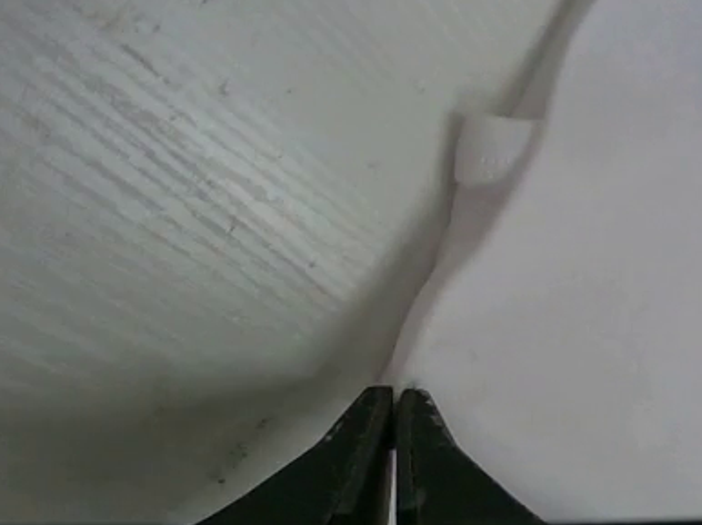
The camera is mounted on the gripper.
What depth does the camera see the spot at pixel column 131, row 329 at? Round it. 12 cm
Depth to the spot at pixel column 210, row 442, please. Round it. 14 cm
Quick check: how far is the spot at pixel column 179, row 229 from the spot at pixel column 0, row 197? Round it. 3 cm
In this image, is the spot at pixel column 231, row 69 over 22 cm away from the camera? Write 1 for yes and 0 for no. 0
